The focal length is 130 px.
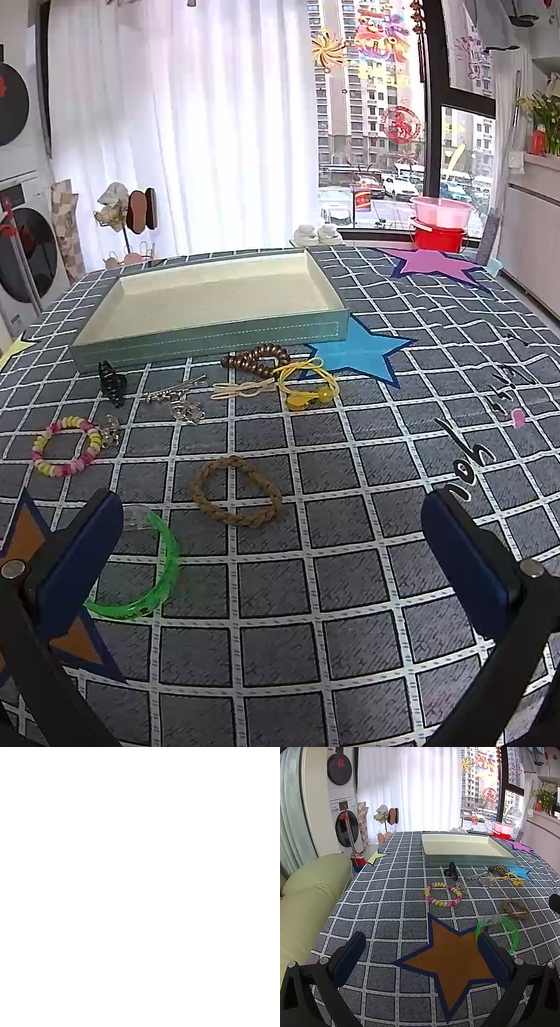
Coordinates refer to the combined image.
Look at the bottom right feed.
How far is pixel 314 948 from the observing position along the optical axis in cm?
15.3

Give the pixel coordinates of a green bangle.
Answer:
(498,932)

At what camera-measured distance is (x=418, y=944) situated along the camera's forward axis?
0.174 m

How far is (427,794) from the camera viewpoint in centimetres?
156.3

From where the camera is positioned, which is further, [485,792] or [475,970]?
[485,792]

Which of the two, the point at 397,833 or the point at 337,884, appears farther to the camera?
the point at 397,833

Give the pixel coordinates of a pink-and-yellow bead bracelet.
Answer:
(442, 894)

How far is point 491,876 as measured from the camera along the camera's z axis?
0.299m

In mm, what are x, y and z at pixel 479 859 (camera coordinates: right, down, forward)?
(157, -74, 326)

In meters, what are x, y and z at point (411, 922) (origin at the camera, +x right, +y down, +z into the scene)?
(-0.013, 0.056, 0.204)

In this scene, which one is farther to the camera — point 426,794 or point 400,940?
point 426,794

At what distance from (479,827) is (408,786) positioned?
1331 mm

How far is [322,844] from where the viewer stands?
745 millimetres

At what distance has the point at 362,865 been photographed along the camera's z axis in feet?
4.353

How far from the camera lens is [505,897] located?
23.9cm

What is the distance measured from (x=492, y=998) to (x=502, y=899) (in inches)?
7.53

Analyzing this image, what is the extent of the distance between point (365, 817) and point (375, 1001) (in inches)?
81.84

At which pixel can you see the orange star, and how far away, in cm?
(451,964), 14.6 cm

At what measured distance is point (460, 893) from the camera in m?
0.244

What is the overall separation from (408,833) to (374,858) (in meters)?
0.279
